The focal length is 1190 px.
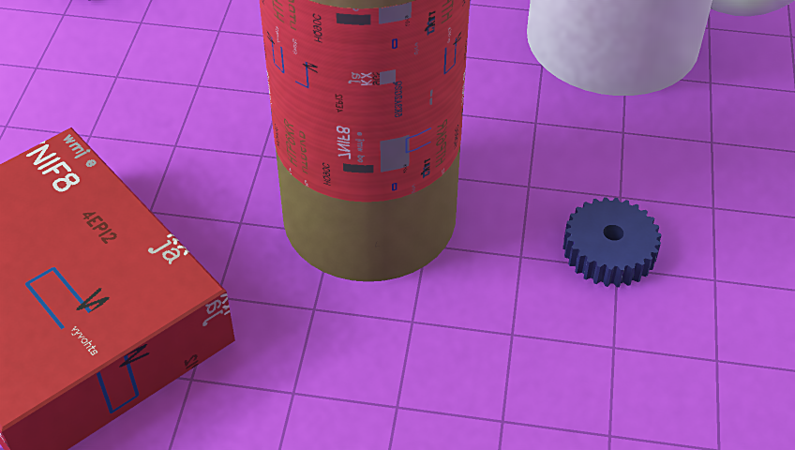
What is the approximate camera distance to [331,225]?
37.5 centimetres

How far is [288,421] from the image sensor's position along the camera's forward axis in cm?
35.9

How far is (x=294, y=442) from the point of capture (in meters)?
0.35

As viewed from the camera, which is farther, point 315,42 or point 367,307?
point 367,307

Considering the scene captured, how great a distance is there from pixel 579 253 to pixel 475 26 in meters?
0.13

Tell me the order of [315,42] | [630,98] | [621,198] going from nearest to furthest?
[315,42] < [621,198] < [630,98]

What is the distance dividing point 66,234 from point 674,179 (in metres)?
0.21

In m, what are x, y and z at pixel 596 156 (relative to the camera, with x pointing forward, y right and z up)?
(0.431, 0.072, 0.025)

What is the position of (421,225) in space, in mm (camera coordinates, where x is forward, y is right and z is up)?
(380, 8, 0)

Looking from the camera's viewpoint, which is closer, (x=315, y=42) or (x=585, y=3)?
(x=315, y=42)

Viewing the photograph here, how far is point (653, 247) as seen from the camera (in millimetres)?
391

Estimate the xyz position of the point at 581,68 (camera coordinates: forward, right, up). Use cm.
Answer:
(44.6, 6.9, 5.9)

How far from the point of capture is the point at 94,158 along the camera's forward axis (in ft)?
1.28

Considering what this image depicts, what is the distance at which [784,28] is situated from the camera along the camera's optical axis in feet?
1.56

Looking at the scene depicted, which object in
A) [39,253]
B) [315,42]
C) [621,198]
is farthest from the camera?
[621,198]

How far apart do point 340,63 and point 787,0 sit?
0.20m

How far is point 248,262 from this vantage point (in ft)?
1.31

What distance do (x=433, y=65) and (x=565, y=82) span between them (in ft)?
0.45

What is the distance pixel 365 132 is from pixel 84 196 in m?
0.10

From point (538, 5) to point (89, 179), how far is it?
179 mm

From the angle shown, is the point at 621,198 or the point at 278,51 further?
the point at 621,198

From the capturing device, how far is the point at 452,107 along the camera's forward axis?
0.35 meters

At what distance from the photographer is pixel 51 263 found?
14.27 inches
